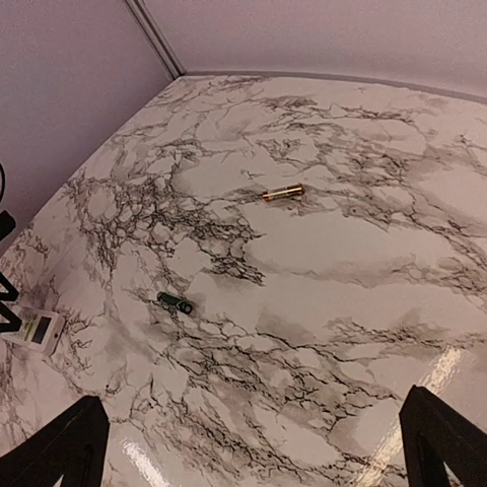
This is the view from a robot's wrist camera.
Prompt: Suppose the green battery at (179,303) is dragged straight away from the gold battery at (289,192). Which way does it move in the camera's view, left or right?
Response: left

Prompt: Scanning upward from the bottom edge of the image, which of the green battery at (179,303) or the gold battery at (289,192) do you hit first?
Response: the green battery

